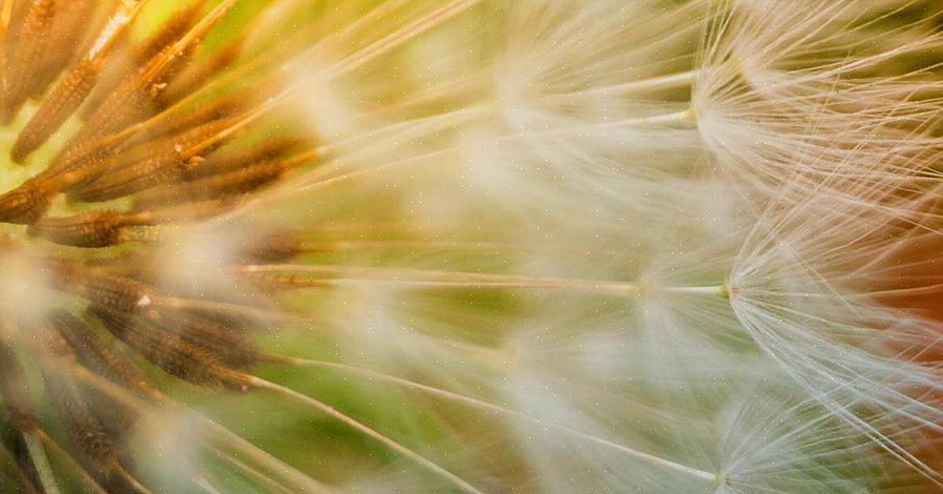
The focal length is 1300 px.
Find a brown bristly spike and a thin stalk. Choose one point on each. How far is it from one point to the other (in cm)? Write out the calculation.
Brown bristly spike: pixel (117, 224), depth ≈ 2.6 cm
Thin stalk: pixel (468, 281), depth ≈ 2.7 cm
Difference in the image plane ≈ 0.7 cm
Depth difference = 2.7 - 2.6 = 0.1 cm
Distance = √(difference in the image plane² + depth difference²) = √(0.7² + 0.1²) = 0.7 cm
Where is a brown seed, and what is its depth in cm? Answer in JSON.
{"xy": [168, 351], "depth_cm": 2.6}
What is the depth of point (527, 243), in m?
0.027
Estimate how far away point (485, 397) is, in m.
0.027
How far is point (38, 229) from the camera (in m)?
0.026
